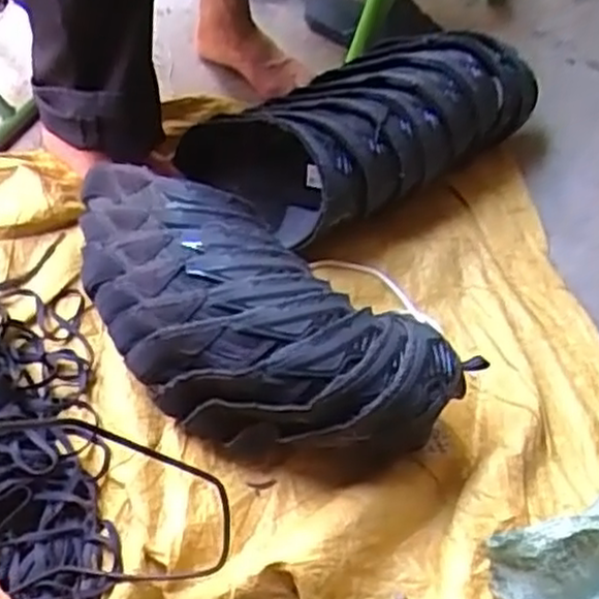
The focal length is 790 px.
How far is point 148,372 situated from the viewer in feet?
2.486

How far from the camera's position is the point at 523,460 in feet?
2.523

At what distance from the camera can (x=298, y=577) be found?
66.1 cm

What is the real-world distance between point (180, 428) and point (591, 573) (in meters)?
0.382

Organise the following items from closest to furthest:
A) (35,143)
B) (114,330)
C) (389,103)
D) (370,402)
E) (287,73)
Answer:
(370,402) → (114,330) → (389,103) → (35,143) → (287,73)

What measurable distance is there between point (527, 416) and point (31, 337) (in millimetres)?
515

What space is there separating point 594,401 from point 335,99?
43.7cm

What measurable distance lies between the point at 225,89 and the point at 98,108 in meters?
0.265

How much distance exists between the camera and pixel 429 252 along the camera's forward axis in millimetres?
935

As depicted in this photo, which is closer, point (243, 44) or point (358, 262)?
point (358, 262)

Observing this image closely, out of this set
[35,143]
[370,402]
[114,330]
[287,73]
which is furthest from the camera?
[287,73]

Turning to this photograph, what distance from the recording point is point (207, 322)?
0.702 m

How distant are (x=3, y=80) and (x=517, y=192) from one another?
2.375ft

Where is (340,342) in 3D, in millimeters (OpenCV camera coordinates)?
(35, 37, 685)

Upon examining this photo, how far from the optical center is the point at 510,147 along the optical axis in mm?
1053

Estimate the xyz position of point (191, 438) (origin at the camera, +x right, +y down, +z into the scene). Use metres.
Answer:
(-0.105, 0.135, 0.759)

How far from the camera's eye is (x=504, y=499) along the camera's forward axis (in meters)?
0.729

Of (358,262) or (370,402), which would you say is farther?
(358,262)

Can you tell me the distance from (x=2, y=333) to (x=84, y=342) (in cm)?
8.3

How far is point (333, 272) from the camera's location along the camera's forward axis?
89.9cm

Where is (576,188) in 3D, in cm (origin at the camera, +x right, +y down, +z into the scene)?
(37.1, -14.8, 107.7)

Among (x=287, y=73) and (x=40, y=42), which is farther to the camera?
(x=287, y=73)

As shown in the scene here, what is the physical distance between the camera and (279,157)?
902mm
